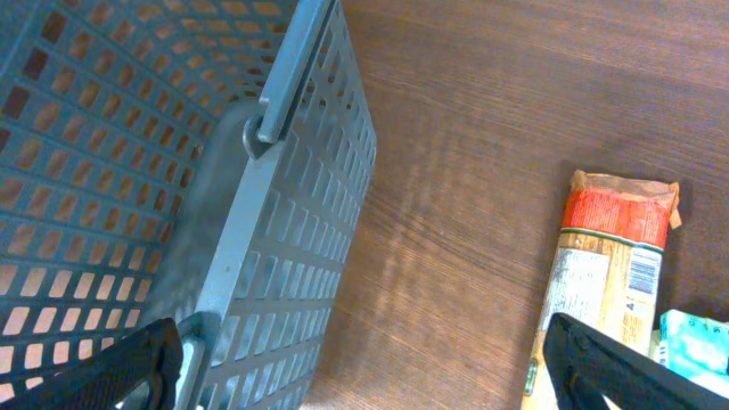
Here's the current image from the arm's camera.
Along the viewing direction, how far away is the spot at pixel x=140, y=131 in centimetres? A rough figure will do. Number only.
38

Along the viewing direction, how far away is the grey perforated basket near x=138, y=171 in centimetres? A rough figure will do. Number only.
39

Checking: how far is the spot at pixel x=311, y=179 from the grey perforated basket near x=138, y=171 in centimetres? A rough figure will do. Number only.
26

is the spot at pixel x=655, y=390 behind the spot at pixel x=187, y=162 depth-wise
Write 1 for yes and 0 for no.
0

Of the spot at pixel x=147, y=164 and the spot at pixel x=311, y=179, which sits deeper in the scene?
spot at pixel x=147, y=164

